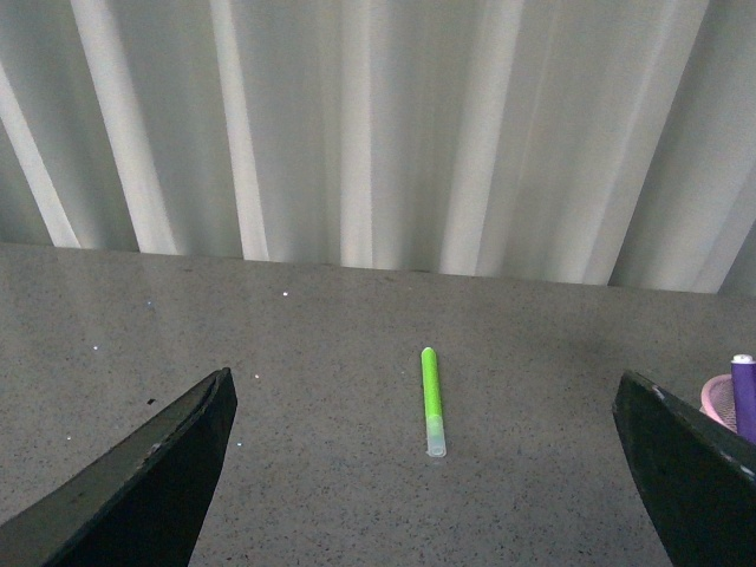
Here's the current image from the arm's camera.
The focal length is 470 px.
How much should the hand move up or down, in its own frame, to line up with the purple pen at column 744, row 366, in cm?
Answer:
15.5 cm down
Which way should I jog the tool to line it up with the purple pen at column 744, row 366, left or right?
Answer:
right
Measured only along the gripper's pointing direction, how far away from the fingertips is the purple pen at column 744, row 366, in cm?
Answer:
19.6 cm
